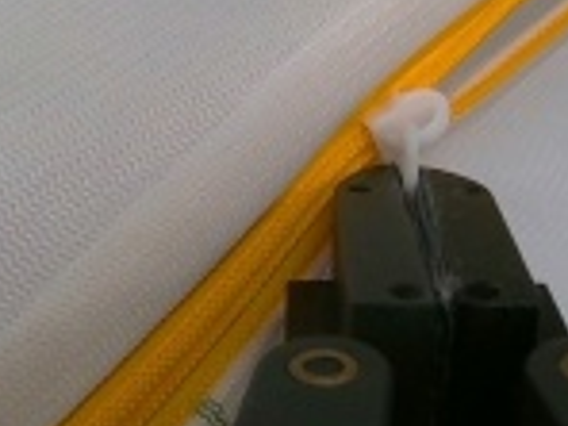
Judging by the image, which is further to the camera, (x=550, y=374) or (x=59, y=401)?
(x=59, y=401)

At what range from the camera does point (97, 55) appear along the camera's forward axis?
106mm

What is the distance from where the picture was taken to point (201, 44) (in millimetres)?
113

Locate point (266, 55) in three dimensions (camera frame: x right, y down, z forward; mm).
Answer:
(-2, -22, 116)

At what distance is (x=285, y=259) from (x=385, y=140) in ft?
0.08

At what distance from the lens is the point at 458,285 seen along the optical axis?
8.3cm

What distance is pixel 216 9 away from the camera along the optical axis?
117 millimetres

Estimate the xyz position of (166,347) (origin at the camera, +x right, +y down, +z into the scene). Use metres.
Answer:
(-0.014, 0.016, 0.101)

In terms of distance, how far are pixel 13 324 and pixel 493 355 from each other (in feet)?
0.17

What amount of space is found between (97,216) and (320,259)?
0.109 ft

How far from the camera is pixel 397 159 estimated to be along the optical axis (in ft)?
0.40

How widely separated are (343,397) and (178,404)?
0.04m

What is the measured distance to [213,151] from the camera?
0.351 ft

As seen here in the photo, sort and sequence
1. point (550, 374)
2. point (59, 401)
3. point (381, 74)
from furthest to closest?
point (381, 74), point (59, 401), point (550, 374)

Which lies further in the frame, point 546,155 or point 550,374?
point 546,155

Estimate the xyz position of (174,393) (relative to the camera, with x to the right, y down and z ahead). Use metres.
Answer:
(-0.013, 0.022, 0.102)

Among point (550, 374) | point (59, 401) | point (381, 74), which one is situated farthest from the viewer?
point (381, 74)

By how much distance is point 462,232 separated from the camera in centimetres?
9.4

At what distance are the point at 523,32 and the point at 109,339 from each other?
0.10m

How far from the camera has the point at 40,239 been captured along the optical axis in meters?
0.10

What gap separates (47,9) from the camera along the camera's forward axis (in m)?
0.11
